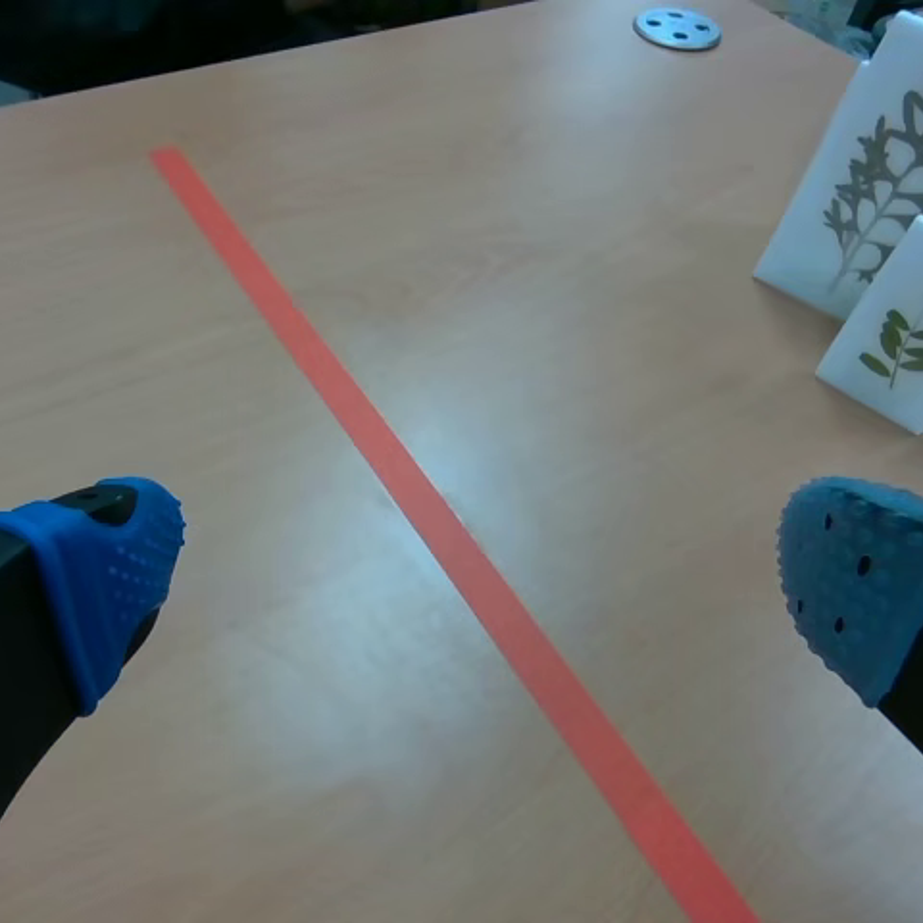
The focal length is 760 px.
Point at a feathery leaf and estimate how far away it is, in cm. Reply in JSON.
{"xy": [889, 166], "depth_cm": 37.0}
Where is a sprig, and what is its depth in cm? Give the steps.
Position in the image: (893, 345)
Edges: (888, 377), (919, 328)
Span in the image = sqrt((919 - 888)**2 + (377 - 328)**2) = 58 px
Physical span ~ 2.7 cm
Distance = focal length * physical span / span in the image = 760 * 2.7 / 58 = 35.4 cm
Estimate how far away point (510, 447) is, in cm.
35.5
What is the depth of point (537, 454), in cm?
35.3
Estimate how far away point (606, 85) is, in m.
0.56
